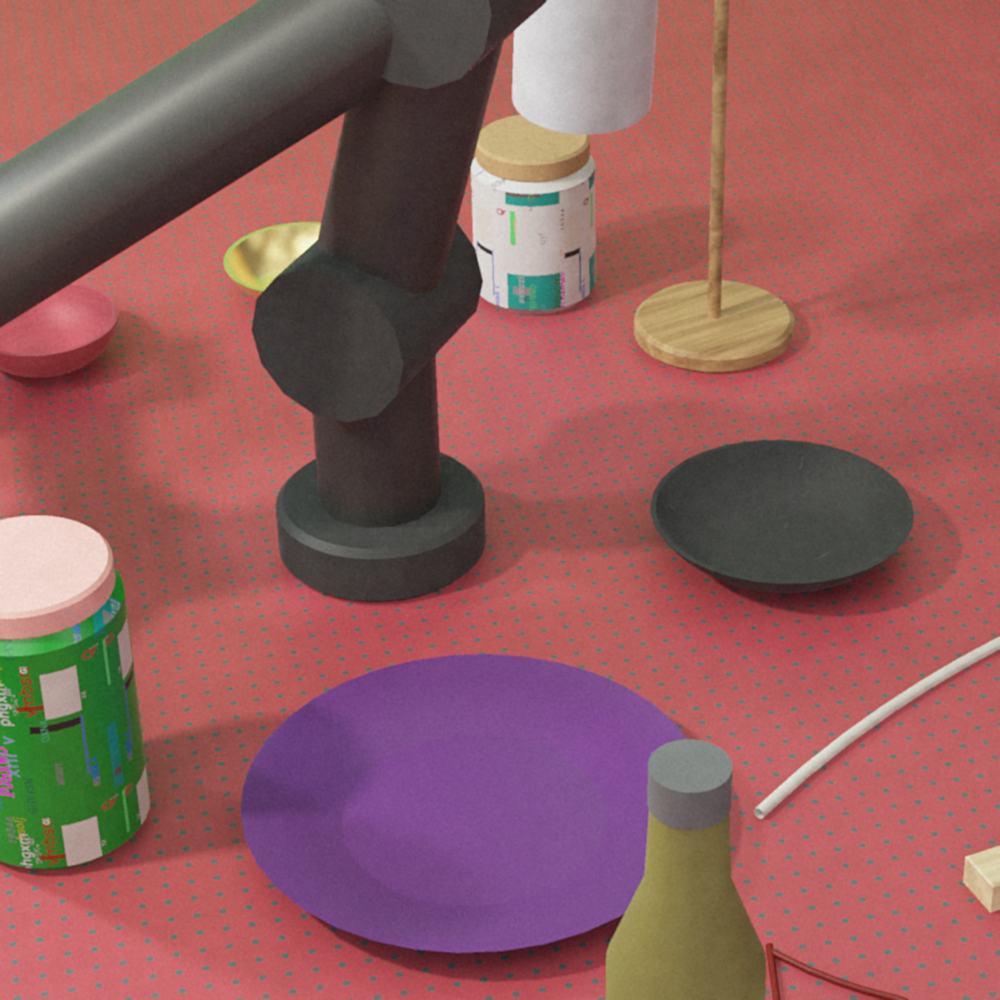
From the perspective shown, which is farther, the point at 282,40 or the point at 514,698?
the point at 514,698

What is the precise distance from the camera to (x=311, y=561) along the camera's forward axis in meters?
1.42

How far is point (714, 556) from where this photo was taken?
1.45 meters

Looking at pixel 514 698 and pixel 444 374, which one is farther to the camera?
pixel 444 374

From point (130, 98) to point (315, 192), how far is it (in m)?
0.59

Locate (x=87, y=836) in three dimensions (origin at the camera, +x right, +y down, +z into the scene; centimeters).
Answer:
(-19.3, 15.7, 123.4)

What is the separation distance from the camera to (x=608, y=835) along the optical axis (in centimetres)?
125.0

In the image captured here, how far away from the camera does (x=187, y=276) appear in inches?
68.51

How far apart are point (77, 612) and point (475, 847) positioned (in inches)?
8.73

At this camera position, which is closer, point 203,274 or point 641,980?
point 641,980

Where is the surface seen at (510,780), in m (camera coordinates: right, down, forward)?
(0.005, 0.137, 1.287)

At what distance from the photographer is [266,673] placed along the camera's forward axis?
1.37 metres

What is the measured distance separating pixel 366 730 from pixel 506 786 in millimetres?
79

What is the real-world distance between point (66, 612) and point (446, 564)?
0.30 m

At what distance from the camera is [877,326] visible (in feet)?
5.46

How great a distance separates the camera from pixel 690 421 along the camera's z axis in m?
1.57

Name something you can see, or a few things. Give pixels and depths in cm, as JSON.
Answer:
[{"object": "bowl", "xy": [782, 514], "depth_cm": 147.8}]

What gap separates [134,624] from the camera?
141.1 cm
